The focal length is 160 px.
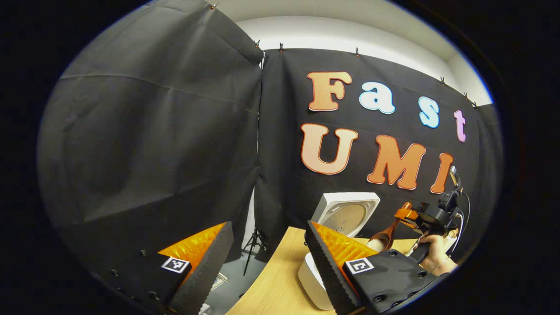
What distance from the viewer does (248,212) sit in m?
1.224

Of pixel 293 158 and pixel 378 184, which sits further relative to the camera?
pixel 293 158

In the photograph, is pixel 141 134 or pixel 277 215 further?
pixel 277 215

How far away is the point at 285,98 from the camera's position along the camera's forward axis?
43.71 inches

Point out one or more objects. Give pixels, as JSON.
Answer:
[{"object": "spoon", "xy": [383, 237]}, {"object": "cooker", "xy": [315, 281]}]

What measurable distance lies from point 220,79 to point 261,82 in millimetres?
561

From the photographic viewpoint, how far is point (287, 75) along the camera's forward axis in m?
1.084

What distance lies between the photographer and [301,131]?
3.486 feet

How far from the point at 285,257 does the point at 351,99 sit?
1.120 meters

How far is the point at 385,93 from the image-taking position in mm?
797

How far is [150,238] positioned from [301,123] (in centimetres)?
111.0

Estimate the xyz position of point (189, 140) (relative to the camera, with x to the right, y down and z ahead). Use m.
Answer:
(-0.339, -0.073, 0.513)

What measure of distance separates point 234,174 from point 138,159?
1.962 feet

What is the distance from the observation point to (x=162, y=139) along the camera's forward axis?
39.3 centimetres

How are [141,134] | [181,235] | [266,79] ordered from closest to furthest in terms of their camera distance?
1. [141,134]
2. [181,235]
3. [266,79]

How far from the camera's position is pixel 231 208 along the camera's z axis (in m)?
0.900

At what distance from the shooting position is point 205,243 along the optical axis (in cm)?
9.4

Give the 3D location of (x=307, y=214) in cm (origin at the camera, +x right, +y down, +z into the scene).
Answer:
(20.5, 47.2, 106.3)
